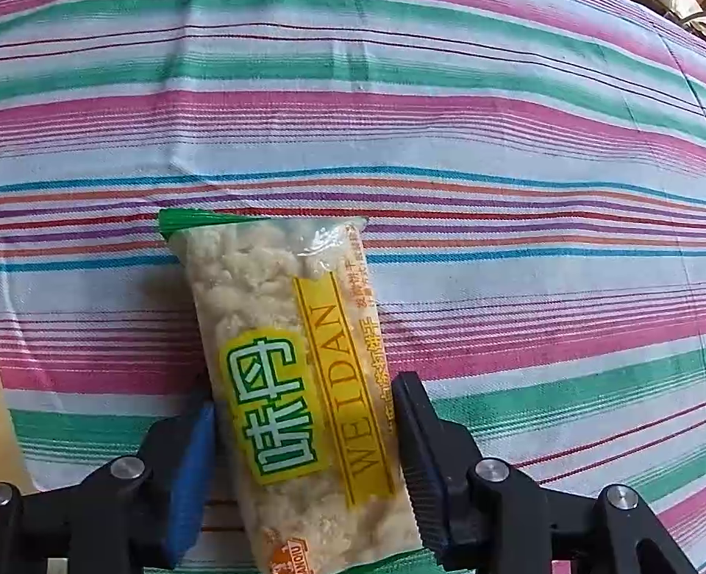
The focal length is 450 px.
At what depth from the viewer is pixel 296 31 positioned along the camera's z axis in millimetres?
172

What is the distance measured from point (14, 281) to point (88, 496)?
3.57 inches

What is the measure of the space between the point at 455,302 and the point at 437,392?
0.03m

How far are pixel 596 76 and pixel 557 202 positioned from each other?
10.5cm

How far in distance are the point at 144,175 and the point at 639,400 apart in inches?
7.98

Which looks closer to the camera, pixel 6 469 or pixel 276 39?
pixel 6 469

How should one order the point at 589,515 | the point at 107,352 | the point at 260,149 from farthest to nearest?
the point at 260,149
the point at 107,352
the point at 589,515

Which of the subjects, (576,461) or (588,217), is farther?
(588,217)

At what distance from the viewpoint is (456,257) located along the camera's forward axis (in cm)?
15.2

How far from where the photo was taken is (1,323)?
11.2 centimetres

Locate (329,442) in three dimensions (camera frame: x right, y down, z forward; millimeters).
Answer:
(-5, 37, 103)

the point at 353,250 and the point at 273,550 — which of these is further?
the point at 353,250

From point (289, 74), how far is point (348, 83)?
2.4cm

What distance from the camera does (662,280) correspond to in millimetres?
172

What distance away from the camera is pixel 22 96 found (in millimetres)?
136

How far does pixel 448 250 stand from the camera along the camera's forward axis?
152 millimetres

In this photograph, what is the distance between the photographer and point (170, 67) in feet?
0.50

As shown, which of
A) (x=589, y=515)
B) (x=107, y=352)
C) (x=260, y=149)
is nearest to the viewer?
(x=589, y=515)

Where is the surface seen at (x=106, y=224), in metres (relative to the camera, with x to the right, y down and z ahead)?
(-0.080, -0.020, 0.130)

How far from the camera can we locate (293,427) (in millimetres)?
102

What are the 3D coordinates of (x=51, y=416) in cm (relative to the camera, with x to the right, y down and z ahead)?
(-8.7, 4.0, 10.8)

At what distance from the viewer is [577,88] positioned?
19.9 cm

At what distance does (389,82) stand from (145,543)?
17.5 centimetres
